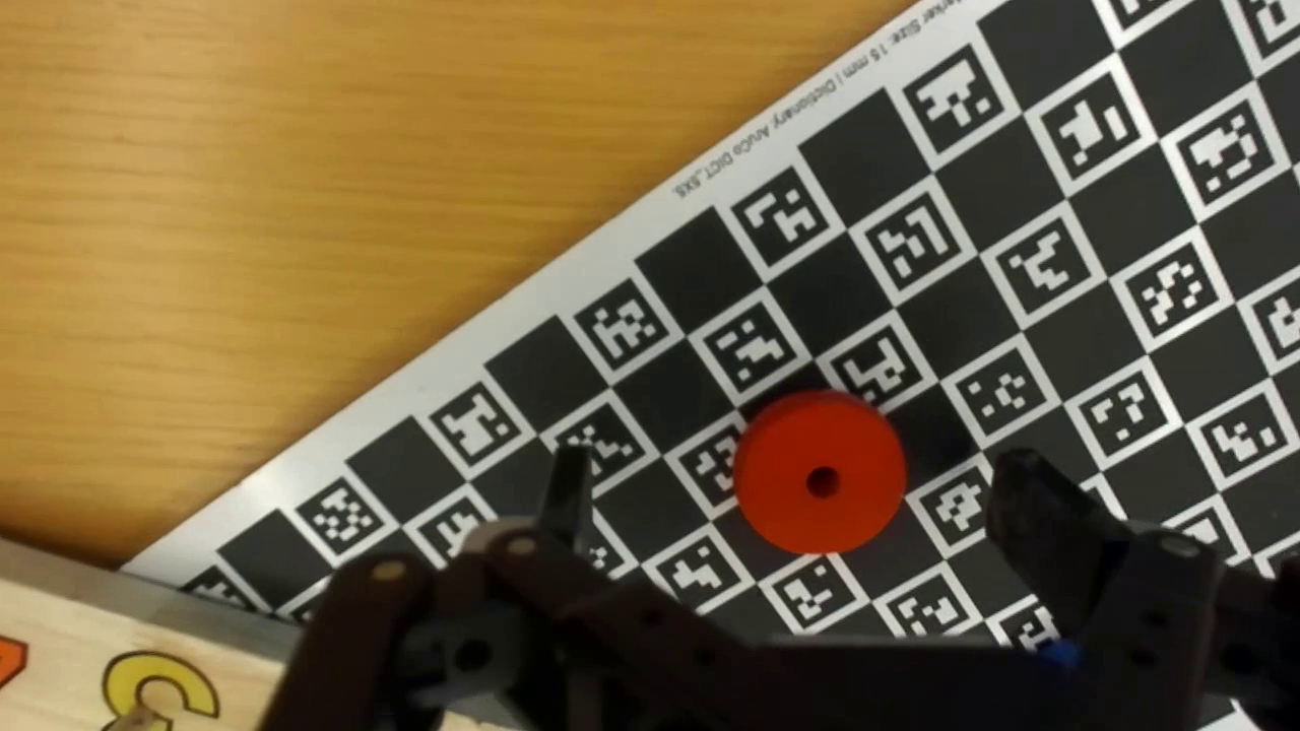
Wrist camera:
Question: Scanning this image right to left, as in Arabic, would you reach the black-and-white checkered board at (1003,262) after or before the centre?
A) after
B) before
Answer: B) before

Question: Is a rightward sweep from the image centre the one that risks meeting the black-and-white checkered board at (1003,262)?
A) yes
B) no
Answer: A) yes

